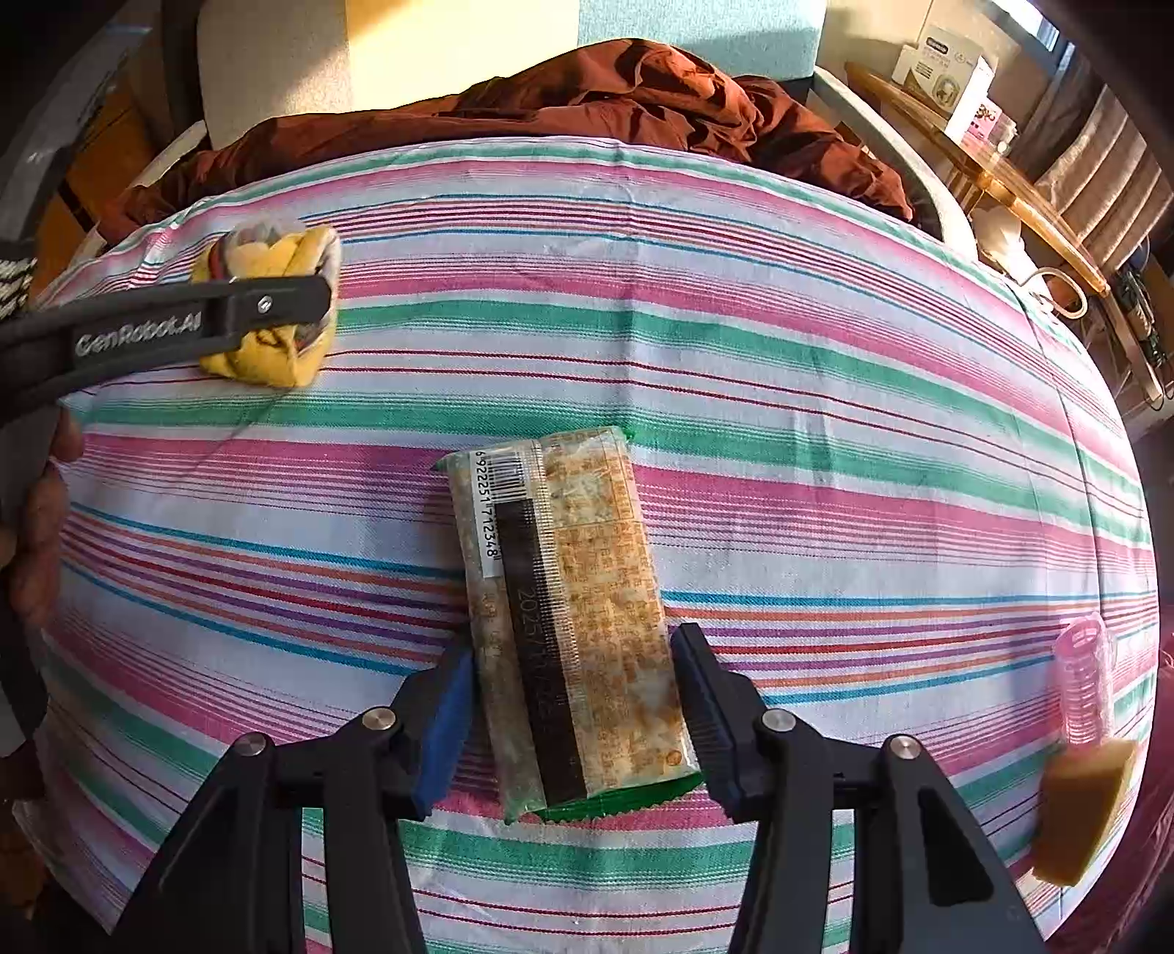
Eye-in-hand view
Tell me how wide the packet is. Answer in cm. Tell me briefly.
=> The packet is roughly 4.8 cm across.
